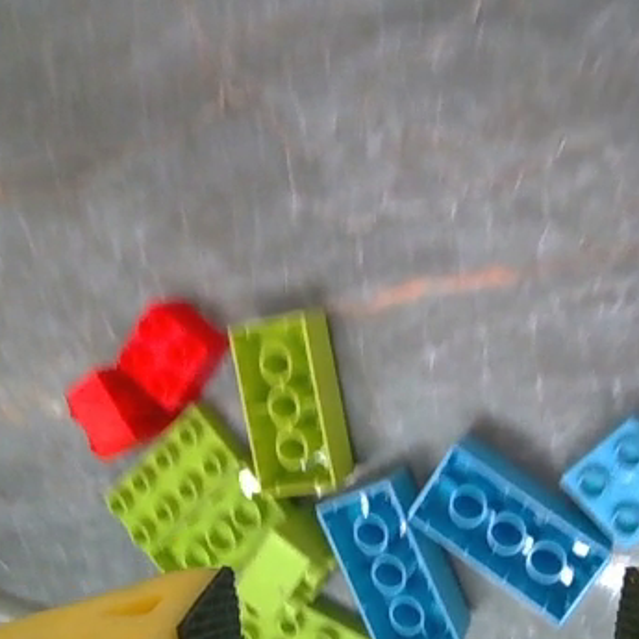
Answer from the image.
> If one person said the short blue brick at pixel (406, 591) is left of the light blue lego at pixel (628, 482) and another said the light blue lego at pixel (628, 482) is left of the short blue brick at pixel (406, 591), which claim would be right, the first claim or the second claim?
the first claim
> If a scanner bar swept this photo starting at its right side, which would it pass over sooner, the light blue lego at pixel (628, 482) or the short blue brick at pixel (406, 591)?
the light blue lego
